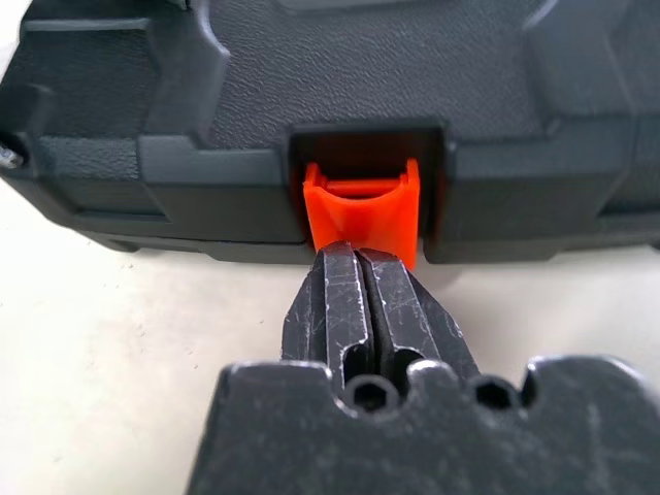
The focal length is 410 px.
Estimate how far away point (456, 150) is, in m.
0.09
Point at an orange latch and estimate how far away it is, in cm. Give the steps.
Position in the image: (361, 211)
Edges: (306, 213), (419, 213)
Size in pixels = 419 - 306 = 113 px
Physical size ~ 2.6 cm
Distance = focal length * physical size / size in pixels = 410 * 2.6 / 113 = 9.4 cm
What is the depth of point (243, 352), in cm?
13.1
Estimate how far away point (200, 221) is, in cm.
11.5
